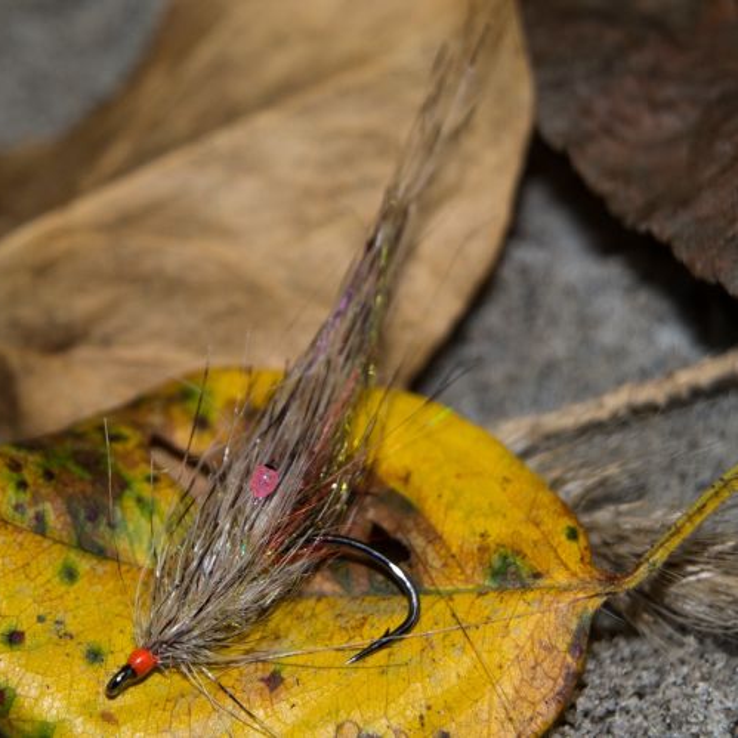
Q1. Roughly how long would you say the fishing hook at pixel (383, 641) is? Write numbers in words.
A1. Three centimetres

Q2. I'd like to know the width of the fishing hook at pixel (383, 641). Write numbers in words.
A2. One centimetre

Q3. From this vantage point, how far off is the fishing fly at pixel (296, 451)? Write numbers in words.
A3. Eighteen centimetres

